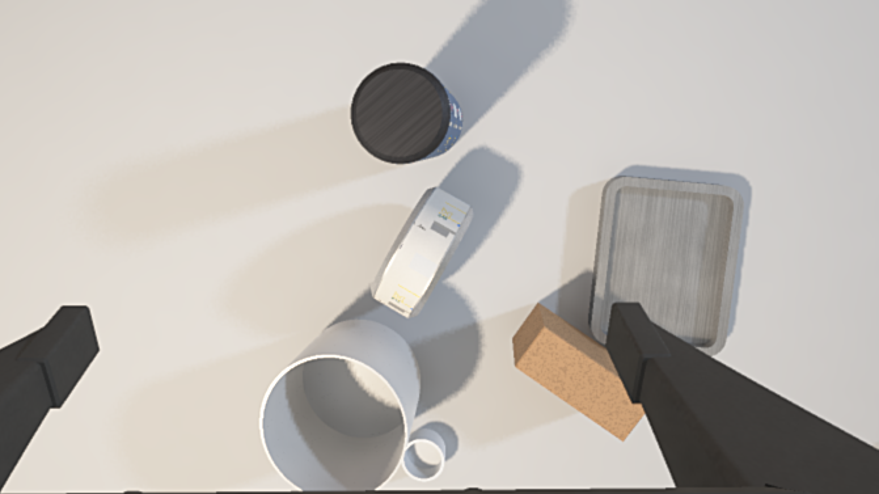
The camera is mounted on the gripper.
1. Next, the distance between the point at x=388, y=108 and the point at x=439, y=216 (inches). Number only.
3.6
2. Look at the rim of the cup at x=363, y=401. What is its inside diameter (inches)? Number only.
3.6
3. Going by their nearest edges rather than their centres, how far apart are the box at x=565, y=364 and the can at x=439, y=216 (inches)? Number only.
2.7
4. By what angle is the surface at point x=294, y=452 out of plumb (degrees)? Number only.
0
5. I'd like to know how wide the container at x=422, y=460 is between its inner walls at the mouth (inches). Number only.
1.1
